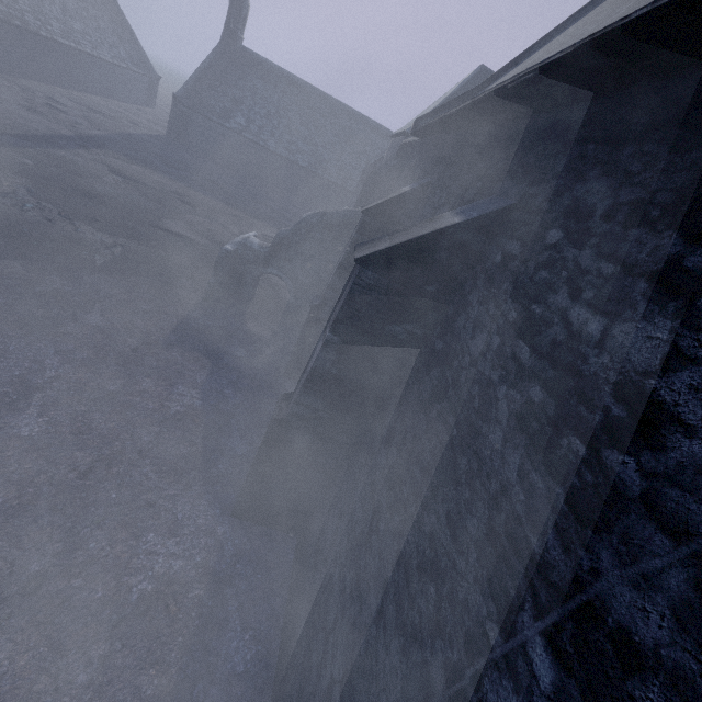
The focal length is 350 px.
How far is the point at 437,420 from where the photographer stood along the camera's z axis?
10.4 feet

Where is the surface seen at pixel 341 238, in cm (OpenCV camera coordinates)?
(-30, -356, 1112)

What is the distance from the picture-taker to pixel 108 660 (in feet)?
12.9

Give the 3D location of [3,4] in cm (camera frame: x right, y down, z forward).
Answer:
(-2207, -2200, 2231)

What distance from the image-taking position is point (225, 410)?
7723 millimetres

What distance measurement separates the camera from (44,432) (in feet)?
18.5

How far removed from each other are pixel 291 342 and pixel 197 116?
2889 cm

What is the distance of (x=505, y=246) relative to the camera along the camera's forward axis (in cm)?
327

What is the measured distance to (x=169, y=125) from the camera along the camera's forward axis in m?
29.6

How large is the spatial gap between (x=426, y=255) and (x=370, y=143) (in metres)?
36.2

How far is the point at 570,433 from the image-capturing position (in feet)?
6.02

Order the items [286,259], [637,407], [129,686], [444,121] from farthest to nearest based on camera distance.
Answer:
[286,259] > [444,121] > [129,686] > [637,407]

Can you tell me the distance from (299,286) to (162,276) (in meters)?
4.31

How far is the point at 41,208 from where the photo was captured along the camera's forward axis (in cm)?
1123

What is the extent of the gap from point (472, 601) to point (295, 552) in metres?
4.52

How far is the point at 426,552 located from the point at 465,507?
0.52m

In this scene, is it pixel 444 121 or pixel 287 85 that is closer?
pixel 444 121

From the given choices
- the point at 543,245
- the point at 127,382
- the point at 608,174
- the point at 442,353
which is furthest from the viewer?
the point at 127,382

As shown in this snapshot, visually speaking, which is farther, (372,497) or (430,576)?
(372,497)

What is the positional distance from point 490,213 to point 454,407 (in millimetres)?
1939

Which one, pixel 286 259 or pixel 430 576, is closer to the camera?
pixel 430 576

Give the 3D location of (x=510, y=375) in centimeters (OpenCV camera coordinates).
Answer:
(112, 17, 247)

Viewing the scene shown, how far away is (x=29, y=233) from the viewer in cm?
988
